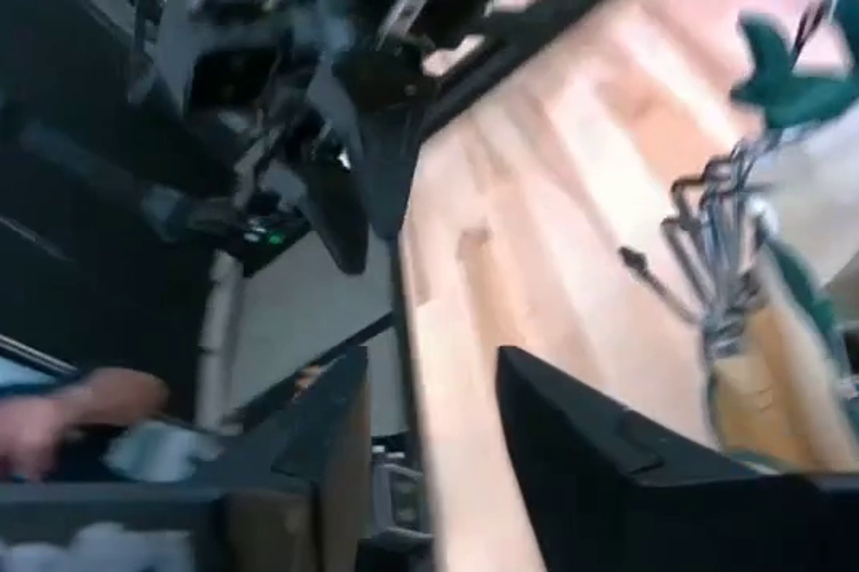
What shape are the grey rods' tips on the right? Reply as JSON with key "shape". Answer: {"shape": "bent"}
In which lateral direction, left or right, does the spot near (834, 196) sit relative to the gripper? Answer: Right.
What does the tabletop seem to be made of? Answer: Light wood
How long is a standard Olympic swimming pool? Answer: 50 metres
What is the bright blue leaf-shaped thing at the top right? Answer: The leaf-shaped thing at the top right is dark green, not bright blue, and I can't tell exactly what it is.
